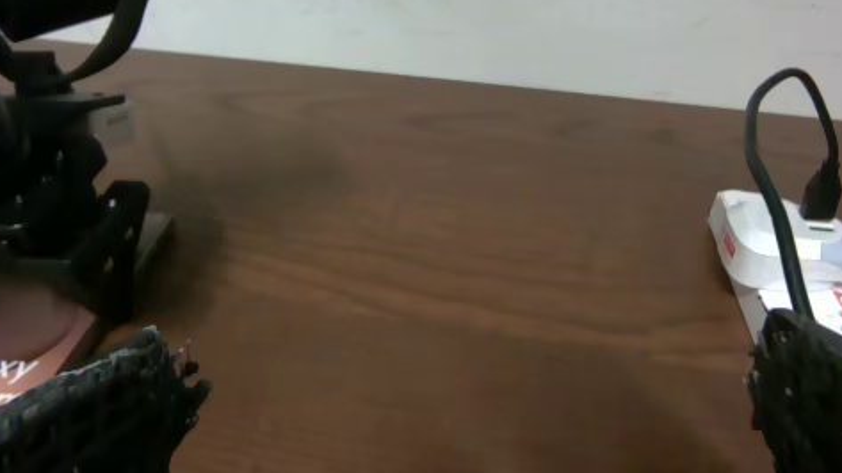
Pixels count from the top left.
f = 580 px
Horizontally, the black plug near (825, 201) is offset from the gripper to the right.
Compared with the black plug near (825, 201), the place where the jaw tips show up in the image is lower.
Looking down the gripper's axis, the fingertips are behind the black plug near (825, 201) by 9 inches.
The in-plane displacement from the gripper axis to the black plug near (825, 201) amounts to 8 inches right and 3 inches down.
